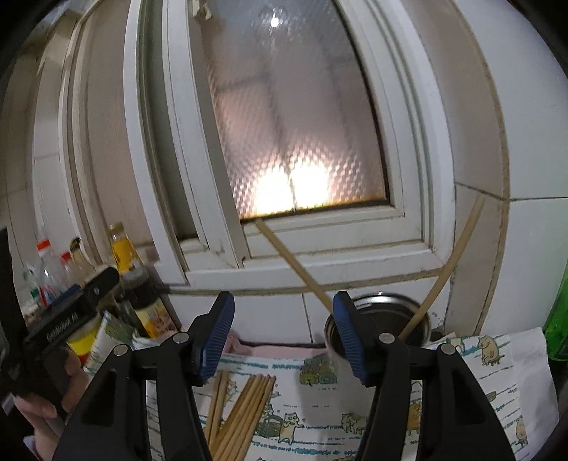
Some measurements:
the point at x=169, y=385 depth (from camera)	0.049 metres
steel cup position in the image	x=390, y=318
which farther the point at x=356, y=334 vs the point at x=262, y=88	the point at x=262, y=88
